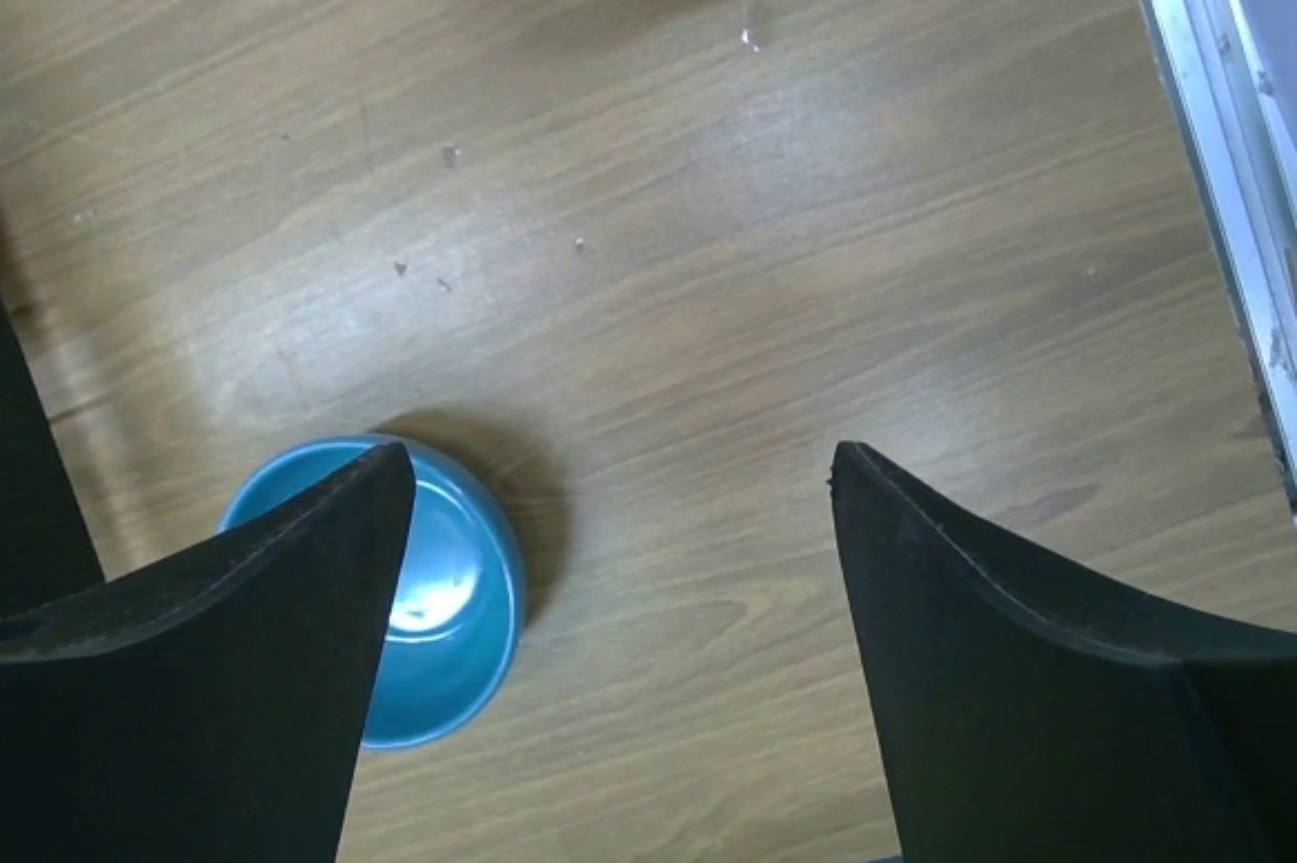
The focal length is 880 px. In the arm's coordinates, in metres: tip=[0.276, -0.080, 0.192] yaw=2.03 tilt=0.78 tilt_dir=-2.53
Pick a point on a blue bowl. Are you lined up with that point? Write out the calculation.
Blue bowl: at (457, 612)
Spot straight below the gripper: (709, 352)
Error right in the picture: about -0.101 m
Error up in the picture: about -0.106 m
Picture right, in the arm's axes = (cos(yaw), sin(yaw)) = (cos(2.03), sin(2.03)) = (-0.443, 0.896)
Picture up, in the arm's axes = (-sin(yaw), cos(yaw)) = (-0.896, -0.443)
Move = error right * picture right + error up * picture up = -0.101 * (-0.443, 0.896) + (-0.106) * (-0.896, -0.443) = (0.140, -0.044) m
Target = tip + move = (0.276, -0.080) + (0.140, -0.044) = (0.416, -0.124) m
Distance to move = sqrt(0.140^2 + (-0.044)^2) = 0.147 m
Lined up (within 0.02 m)? 0.147 >= 0.02, so no
